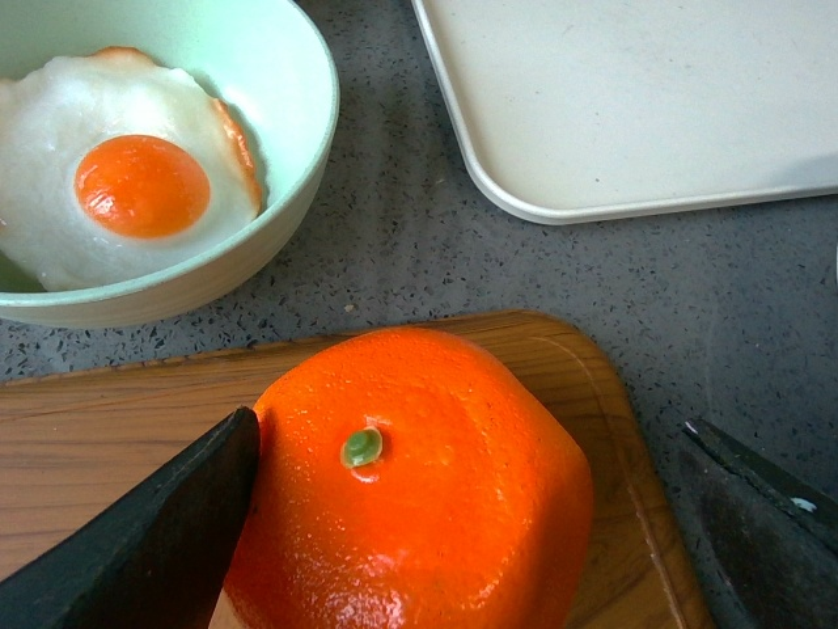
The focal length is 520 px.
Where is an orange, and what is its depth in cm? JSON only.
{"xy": [461, 530], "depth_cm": 8.4}
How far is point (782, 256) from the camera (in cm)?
21.4
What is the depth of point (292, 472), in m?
0.095
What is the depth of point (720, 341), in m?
0.192
